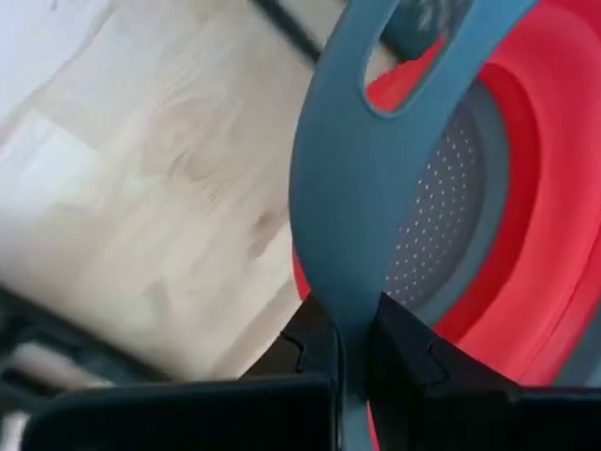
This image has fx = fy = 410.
Which is further into the scene, point 30,188 or point 516,65? Answer in a sentence.
It's point 30,188.
How far from the camera would you say point 580,315 is (millimeters)? A rough figure will do. Tell me briefly.
168 millimeters, roughly.
Using depth, how far is point 149,45 from point 431,239 (millimeters)? A rough figure will do. Tell me briefly.
Best guess: 248 millimeters.
